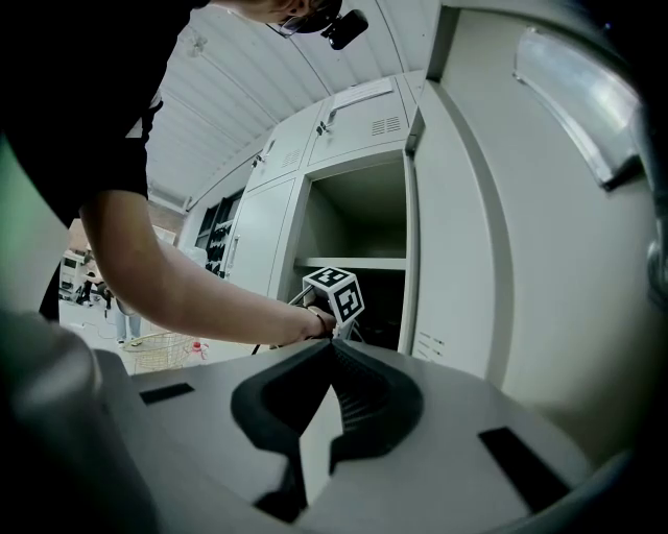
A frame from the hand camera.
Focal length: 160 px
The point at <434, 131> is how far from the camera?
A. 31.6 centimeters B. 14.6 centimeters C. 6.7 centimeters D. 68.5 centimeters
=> B
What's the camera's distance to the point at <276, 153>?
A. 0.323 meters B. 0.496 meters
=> B
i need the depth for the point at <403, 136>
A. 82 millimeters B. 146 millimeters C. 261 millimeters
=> C
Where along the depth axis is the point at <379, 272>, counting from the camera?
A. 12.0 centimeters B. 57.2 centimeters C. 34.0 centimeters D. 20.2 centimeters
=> C
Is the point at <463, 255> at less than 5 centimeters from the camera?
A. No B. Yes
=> A
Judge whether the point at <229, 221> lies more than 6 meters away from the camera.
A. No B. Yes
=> A
